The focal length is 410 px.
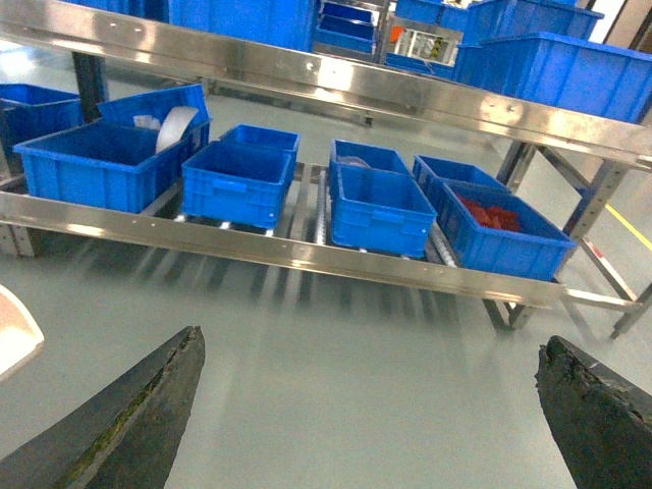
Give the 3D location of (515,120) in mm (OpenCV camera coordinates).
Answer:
(469, -333, 1051)

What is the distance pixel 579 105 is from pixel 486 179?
0.855 meters

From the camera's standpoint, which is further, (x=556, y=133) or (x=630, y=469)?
(x=556, y=133)

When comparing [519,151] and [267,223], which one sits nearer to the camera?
[267,223]

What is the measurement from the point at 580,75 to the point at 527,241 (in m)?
0.508

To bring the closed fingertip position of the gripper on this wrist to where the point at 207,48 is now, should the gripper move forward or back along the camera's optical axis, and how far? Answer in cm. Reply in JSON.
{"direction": "forward", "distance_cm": 85.0}

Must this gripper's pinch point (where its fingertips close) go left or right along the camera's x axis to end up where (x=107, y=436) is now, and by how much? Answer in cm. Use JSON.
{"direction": "left", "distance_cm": 4.6}

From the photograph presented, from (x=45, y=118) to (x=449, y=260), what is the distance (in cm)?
168.2

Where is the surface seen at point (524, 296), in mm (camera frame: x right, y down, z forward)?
(653, 165, 1398)

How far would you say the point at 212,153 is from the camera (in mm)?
1590

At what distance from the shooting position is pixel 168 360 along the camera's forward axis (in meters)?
0.082

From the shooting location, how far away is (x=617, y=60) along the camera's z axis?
1.006m

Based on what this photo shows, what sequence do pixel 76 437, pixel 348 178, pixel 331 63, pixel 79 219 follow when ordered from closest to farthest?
pixel 76 437 → pixel 331 63 → pixel 79 219 → pixel 348 178

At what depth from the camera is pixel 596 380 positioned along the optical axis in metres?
0.078

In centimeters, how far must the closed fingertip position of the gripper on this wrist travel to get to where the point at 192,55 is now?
104.6

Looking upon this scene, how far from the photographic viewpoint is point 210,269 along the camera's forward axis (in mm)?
1648

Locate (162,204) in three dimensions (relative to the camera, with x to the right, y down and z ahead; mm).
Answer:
(-568, -149, 1336)

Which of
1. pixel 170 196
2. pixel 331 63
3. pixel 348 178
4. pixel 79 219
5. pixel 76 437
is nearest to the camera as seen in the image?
pixel 76 437

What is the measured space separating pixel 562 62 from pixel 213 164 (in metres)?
1.214

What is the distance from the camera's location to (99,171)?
1.164 metres

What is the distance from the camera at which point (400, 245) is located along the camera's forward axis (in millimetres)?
1330

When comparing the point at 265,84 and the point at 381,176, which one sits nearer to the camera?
the point at 265,84

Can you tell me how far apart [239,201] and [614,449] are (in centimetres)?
129.6

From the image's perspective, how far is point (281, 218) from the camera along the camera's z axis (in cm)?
153.6

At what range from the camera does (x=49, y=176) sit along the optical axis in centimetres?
117.5

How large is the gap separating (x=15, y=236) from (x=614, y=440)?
1.777 meters

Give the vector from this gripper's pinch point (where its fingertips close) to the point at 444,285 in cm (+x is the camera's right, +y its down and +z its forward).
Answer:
(35.8, 9.9, 125.8)
